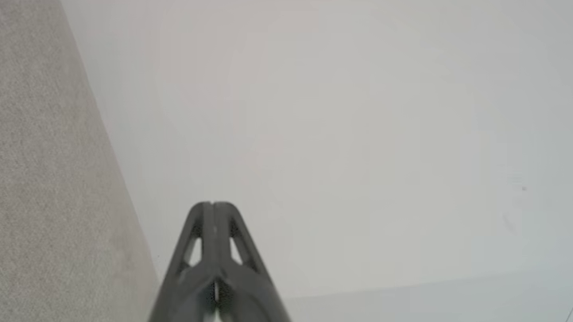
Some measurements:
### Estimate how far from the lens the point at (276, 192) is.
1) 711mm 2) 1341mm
1)

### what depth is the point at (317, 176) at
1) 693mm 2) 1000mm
1)

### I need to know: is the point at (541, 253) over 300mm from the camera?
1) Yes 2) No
1)

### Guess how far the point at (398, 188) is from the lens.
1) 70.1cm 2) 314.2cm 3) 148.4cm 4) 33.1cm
1)

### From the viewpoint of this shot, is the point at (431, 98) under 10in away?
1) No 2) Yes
1)

